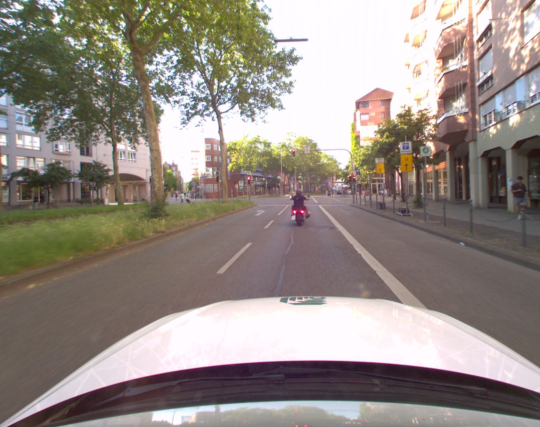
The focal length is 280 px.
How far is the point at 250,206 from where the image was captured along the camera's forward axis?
24.5 meters

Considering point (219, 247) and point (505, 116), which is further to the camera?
point (505, 116)

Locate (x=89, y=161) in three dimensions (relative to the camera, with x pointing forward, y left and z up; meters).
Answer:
(45.83, 27.32, 8.07)

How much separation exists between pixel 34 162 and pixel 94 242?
41.3 m

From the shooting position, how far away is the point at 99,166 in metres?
42.2

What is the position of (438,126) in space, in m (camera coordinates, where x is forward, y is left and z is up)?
(16.40, -10.76, 5.45)

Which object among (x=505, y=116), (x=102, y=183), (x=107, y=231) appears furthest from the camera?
(x=102, y=183)

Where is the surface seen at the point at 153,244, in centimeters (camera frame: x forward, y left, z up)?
(887, 340, -86)

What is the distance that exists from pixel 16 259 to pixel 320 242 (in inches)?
261

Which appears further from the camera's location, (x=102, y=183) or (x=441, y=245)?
(x=102, y=183)

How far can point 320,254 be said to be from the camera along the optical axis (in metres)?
6.60

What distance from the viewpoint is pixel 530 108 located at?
10382 mm

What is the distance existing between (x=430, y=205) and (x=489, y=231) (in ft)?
40.6

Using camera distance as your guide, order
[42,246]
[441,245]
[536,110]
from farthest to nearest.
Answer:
[536,110] → [441,245] → [42,246]

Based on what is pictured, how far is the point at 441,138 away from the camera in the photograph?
19358 millimetres

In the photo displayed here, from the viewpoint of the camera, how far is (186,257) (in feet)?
22.8

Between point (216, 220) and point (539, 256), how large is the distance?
12671 mm

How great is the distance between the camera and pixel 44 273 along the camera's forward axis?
220 inches

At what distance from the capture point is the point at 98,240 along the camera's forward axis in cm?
768

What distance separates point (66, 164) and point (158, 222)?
41267 mm

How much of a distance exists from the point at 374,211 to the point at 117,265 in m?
14.6

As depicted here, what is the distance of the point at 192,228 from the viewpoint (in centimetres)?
1209
